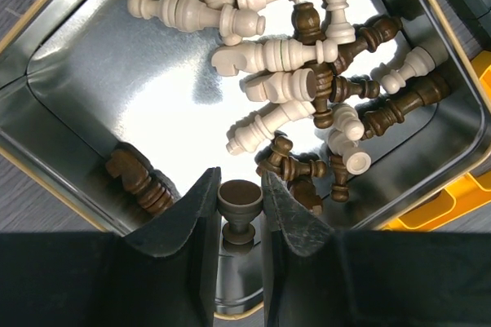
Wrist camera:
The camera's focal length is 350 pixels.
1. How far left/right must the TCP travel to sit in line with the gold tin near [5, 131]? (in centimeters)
10.8 centimeters left
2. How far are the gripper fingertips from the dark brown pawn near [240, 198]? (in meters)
around 0.031 meters
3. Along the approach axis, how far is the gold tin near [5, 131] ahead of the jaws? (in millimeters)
around 23 millimeters
